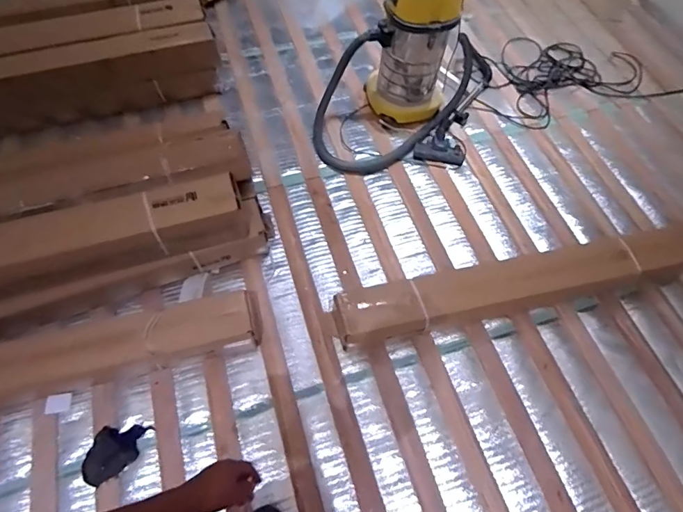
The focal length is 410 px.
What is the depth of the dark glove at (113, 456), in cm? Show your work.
Opposite edges: (135, 424), (97, 488)
Physical size ≈ 25.1 cm
Size in the image = √((135 - 97)² + (488 - 424)²) = 74 px
Distance = focal length · physical size / size in the image = 410 · 25.1 / 74 = 139.1 cm
